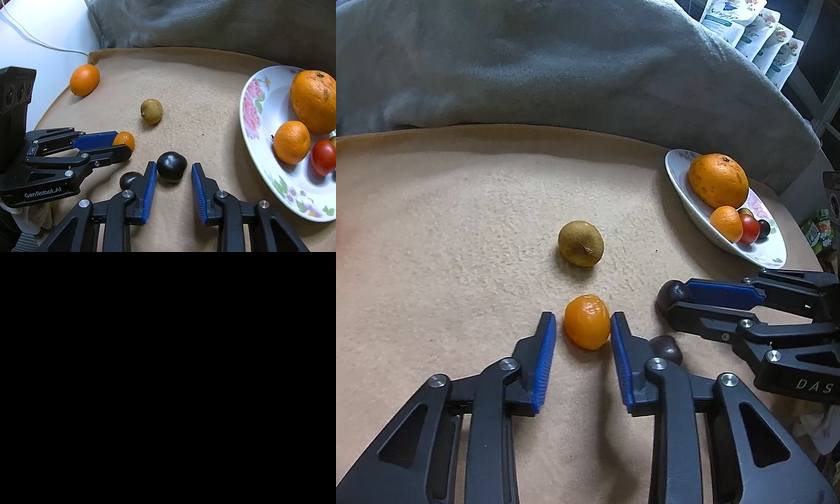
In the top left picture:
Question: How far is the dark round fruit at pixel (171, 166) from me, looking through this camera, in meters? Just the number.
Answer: 0.11

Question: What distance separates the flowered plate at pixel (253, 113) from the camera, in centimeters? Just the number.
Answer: 12

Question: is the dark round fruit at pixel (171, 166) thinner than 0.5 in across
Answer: nope

